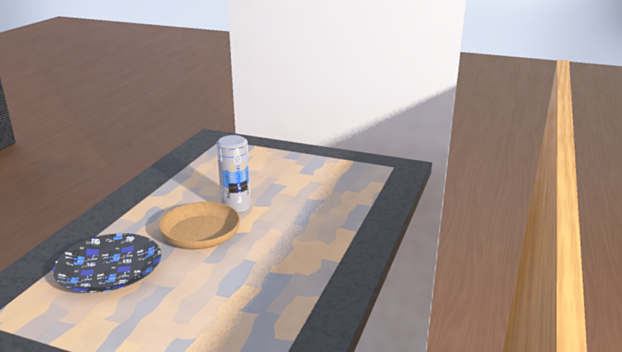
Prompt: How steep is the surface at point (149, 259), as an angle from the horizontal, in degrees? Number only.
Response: 23

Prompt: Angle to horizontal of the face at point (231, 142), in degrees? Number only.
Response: 2

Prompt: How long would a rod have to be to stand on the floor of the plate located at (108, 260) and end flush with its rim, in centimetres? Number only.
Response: 1.1

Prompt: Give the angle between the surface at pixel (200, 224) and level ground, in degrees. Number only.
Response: 0

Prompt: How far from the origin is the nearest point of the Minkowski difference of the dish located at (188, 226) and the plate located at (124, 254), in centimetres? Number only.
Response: 1.7

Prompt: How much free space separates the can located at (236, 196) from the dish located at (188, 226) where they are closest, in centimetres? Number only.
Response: 0.6

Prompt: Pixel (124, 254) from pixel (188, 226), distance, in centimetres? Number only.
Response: 12.1

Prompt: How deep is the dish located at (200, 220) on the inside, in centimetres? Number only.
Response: 2.1

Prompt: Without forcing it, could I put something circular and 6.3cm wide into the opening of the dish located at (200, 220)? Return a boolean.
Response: True

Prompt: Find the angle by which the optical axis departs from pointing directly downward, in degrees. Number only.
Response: 64

